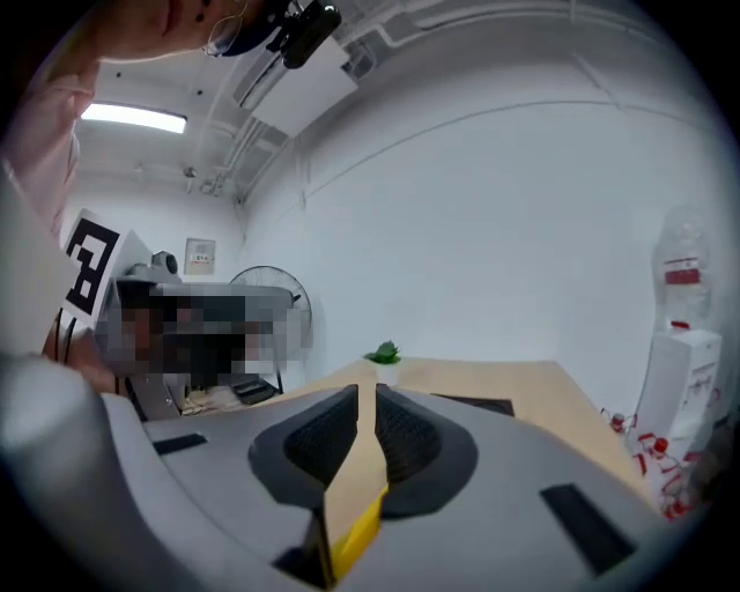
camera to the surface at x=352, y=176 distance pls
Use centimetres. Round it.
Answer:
114 cm.
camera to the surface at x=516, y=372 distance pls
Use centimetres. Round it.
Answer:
54 cm.
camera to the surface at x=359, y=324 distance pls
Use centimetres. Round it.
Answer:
111 cm.
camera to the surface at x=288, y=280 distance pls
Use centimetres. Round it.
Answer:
122 cm.
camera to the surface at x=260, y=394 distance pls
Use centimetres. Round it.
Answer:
167 cm.
